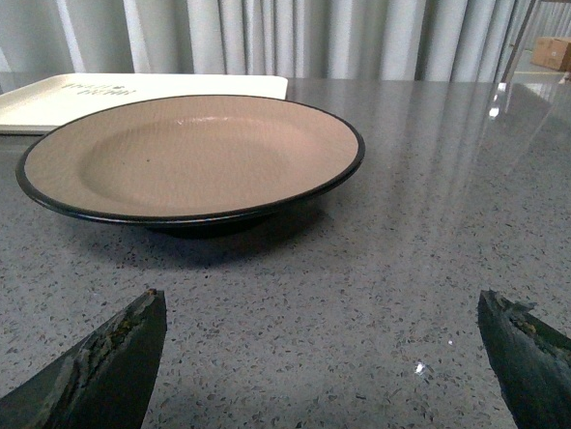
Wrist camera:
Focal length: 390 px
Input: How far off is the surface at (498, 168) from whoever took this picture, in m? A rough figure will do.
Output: It's about 0.35 m away.
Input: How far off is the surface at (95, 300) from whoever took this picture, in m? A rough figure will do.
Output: It's about 0.20 m away.
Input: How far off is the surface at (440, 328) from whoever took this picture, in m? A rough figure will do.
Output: It's about 0.18 m away.
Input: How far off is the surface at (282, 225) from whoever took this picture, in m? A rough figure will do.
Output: It's about 0.26 m away.
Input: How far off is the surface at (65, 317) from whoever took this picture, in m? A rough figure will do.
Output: It's about 0.19 m away.
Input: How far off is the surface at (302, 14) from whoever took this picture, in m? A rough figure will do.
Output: It's about 0.63 m away.
